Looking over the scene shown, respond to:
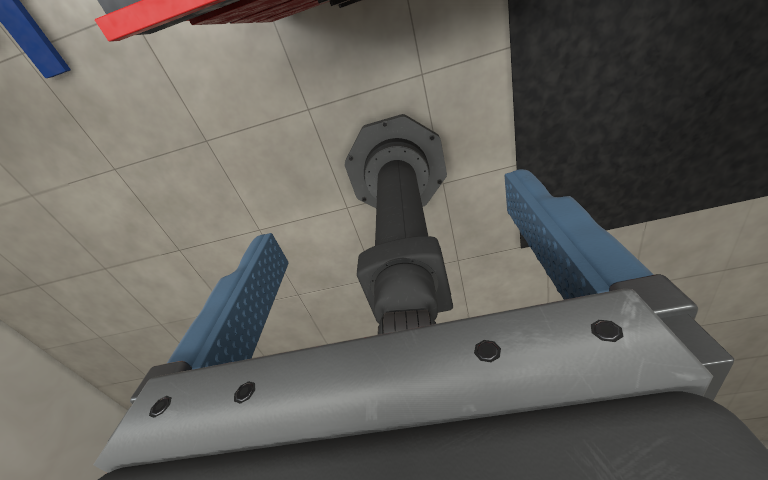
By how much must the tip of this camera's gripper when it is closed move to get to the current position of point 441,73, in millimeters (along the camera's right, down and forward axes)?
(232, -668, 1153)

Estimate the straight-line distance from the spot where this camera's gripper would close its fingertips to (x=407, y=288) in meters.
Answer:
0.585

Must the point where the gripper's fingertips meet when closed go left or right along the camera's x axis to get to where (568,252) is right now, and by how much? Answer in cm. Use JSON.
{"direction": "right", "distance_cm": 5.1}

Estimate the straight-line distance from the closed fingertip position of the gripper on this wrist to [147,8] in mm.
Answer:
569

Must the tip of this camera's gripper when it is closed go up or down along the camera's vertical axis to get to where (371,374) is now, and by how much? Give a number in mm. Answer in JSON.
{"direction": "down", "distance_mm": 35}

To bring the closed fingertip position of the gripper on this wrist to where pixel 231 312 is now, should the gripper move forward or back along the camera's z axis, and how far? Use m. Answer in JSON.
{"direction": "back", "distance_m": 0.039}

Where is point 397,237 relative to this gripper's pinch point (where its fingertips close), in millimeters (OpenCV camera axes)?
(36, 2, 735)

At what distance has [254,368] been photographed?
0.072 metres

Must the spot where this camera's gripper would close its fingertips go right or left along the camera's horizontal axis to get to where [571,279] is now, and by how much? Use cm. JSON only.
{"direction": "right", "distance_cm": 5.2}

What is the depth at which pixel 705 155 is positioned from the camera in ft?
4.881

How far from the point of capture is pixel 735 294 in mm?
2008

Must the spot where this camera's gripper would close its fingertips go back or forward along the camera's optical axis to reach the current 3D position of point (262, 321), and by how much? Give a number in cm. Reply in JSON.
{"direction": "back", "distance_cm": 2.3}

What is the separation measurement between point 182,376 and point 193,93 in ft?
5.296

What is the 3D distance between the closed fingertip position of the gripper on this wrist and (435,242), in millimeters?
673

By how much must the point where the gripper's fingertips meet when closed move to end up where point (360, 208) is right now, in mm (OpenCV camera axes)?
(-123, -154, 1508)

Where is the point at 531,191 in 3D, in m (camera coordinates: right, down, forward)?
(0.056, -0.018, 0.122)

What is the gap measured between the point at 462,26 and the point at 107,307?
2568 mm

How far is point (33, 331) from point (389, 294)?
2878 millimetres

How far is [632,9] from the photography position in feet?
3.859

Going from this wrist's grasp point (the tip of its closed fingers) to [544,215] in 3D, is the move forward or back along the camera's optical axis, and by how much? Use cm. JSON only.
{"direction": "back", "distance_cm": 4.6}
